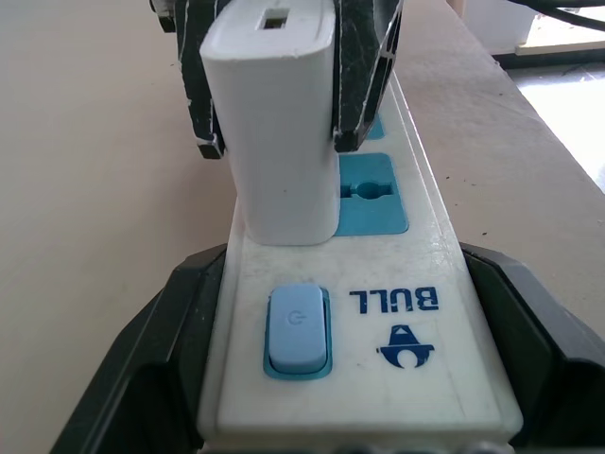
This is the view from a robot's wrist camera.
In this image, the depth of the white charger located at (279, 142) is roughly 6.9 centimeters.
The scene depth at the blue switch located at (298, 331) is 7.4 centimeters.
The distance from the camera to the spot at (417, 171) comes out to 11.0 centimeters.
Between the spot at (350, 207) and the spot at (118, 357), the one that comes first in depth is the spot at (118, 357).
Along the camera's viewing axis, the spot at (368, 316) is 8.0 centimeters out.
